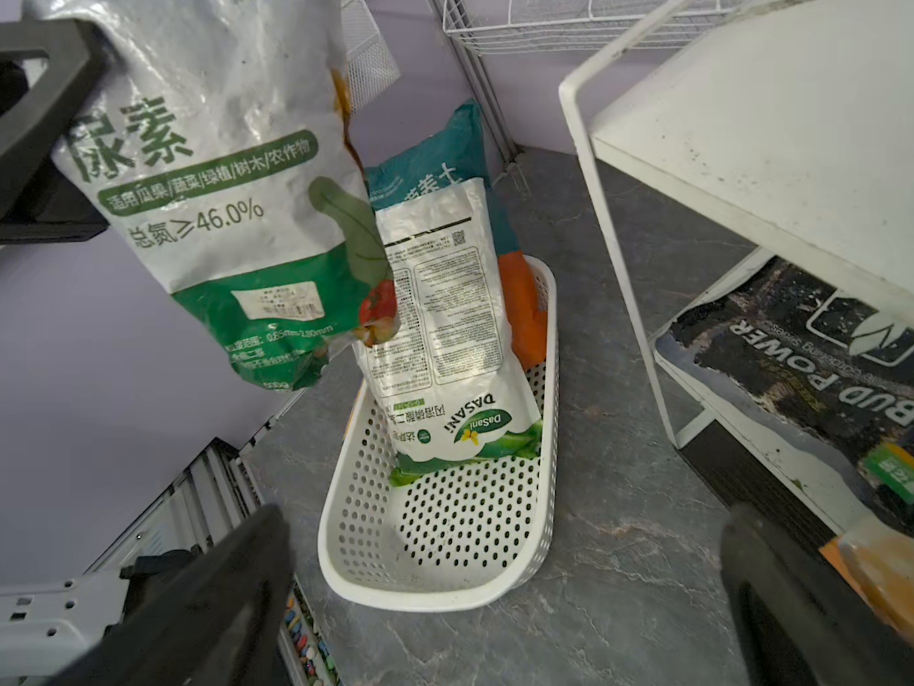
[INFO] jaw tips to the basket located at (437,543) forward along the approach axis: 24.2 centimeters
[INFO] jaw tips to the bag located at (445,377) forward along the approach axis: 31.0 centimeters
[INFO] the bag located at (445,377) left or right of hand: left
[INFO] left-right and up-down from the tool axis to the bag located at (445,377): 5.9 centimeters left, 20.4 centimeters down
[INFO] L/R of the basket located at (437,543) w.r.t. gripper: left
